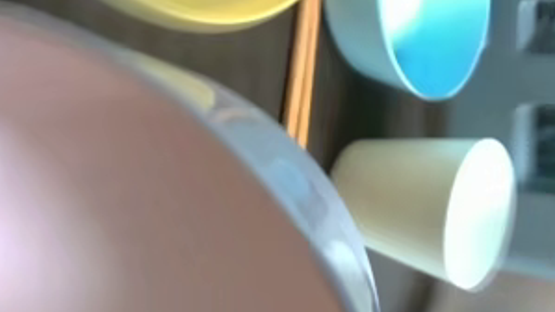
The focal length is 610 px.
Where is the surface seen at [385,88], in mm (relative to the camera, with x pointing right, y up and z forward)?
(67, 42, 367)

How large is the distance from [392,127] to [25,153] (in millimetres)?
271

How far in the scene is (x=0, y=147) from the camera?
14.0cm

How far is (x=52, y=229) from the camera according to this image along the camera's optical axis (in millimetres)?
150

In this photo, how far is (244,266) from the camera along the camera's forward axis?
13.9cm

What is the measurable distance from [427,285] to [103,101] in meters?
0.355

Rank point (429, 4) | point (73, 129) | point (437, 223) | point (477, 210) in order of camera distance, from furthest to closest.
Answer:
point (429, 4) > point (477, 210) > point (437, 223) > point (73, 129)

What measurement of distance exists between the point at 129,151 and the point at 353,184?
199mm

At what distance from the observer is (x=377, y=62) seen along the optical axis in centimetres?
30.0

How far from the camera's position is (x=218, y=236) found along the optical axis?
0.460 feet

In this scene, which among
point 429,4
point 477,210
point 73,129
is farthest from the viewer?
point 429,4

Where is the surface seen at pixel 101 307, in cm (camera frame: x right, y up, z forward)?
(-4.1, -3.6, 15.3)

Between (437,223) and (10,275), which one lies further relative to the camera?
(437,223)

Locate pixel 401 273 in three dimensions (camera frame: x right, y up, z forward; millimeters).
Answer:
(86, -81, 408)

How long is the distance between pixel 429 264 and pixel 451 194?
39mm

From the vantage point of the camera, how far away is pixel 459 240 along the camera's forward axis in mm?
285

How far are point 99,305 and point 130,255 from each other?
0.051 feet

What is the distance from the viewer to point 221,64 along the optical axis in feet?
0.899

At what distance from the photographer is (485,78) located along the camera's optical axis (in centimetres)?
39.8

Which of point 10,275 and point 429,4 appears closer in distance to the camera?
point 10,275

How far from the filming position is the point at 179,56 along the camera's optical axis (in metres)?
0.258

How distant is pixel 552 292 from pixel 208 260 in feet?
2.057

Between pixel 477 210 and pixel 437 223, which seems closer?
pixel 437 223
